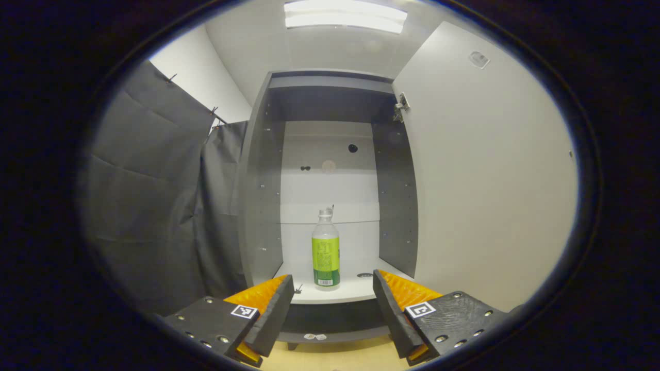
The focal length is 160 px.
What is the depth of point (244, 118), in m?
2.37
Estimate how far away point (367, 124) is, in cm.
68.0
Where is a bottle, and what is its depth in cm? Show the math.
Location: (326, 249)
Endpoints: (311, 247), (339, 246)
Span in the image = sqrt((339 - 311)^2 + (247 - 246)^2) = 28 px
Physical span: about 6.3 cm
Distance from the camera = focal length * physical span / span in the image = 160 * 6.3 / 28 = 36.0 cm
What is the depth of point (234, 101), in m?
1.97
